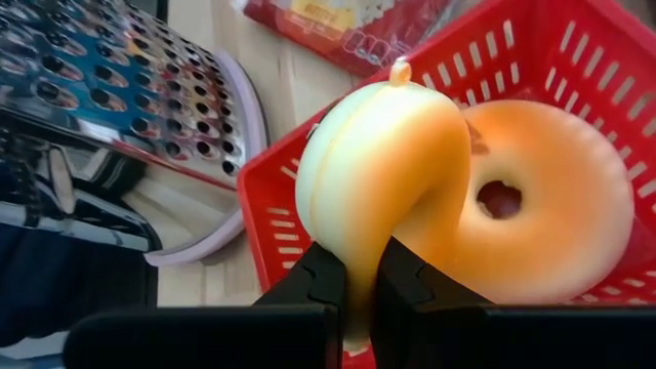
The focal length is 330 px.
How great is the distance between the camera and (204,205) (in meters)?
0.193

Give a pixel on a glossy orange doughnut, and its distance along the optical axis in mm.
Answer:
(533, 195), 120 mm

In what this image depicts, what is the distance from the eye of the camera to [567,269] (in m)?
0.109

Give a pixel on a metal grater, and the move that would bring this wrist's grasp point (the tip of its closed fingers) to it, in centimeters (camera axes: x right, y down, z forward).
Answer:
(134, 103), offset (-9.8, -5.4, 4.2)

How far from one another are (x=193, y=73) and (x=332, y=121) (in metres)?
0.146

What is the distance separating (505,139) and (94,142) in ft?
0.536

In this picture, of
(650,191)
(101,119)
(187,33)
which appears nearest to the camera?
(650,191)

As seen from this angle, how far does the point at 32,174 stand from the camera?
0.128m

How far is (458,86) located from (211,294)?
0.197m

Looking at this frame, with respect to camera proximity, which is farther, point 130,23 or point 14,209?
point 130,23

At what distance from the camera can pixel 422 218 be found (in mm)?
102

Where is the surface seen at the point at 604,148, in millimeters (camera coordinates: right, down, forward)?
(94, -11, 112)

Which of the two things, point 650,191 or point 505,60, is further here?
point 505,60

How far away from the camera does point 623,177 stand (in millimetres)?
109

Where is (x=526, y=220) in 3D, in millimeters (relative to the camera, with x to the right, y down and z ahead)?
(71, 14, 118)

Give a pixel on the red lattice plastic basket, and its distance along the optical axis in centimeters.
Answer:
[533, 62], 14.4 centimeters

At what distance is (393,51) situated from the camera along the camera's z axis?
188mm

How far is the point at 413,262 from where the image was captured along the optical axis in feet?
0.244

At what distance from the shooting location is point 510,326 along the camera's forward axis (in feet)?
0.111

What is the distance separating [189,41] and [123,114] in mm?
98
